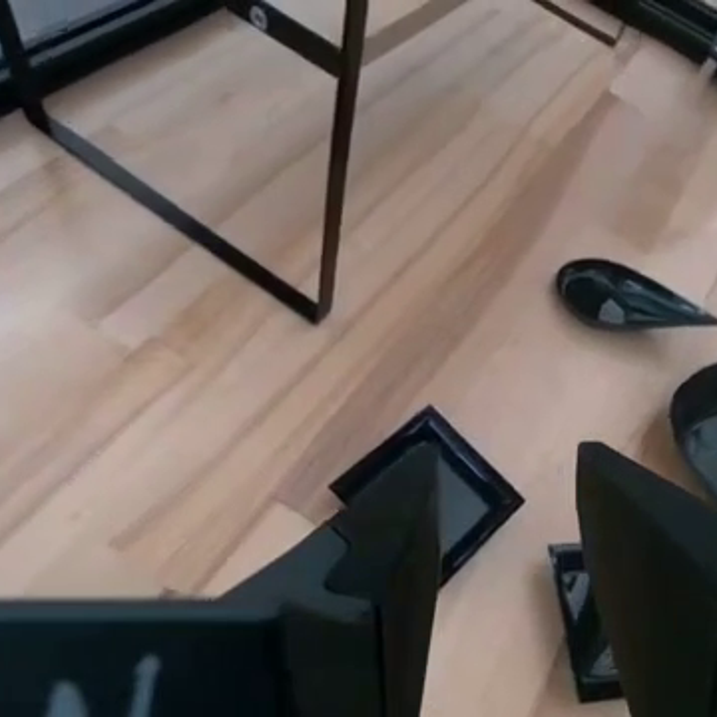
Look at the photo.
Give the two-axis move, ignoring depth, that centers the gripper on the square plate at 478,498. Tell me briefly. Roughly 0.0 cm left and 10.0 cm down.
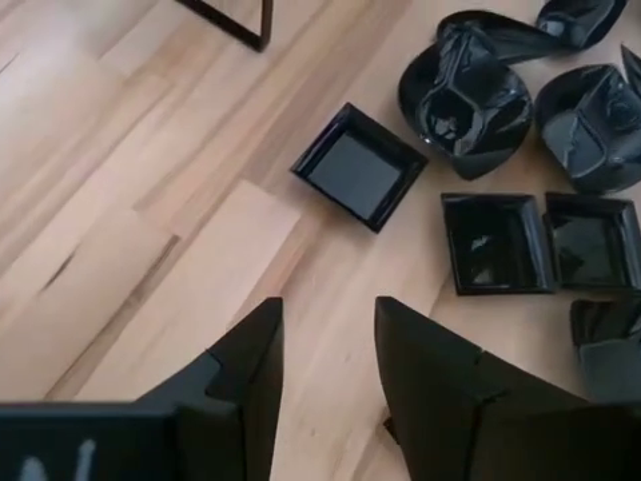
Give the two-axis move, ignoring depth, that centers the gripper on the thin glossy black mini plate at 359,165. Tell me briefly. Roughly 3.0 cm right and 1.1 cm up.
